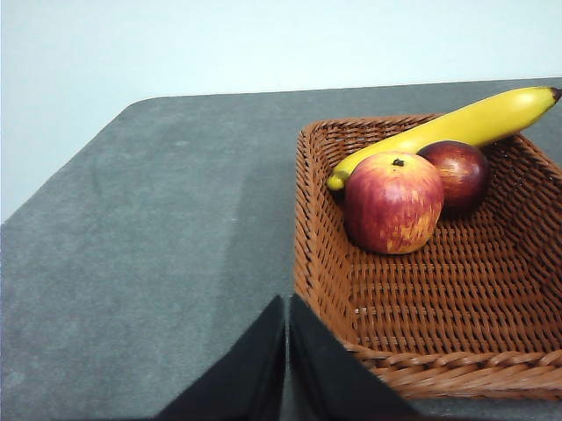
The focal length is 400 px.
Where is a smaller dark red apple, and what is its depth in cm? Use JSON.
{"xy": [461, 162], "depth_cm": 30.6}
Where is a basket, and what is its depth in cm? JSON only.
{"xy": [455, 317], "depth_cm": 25.1}
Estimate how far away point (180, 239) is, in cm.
34.9
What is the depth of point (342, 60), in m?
0.68
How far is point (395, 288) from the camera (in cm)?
27.4
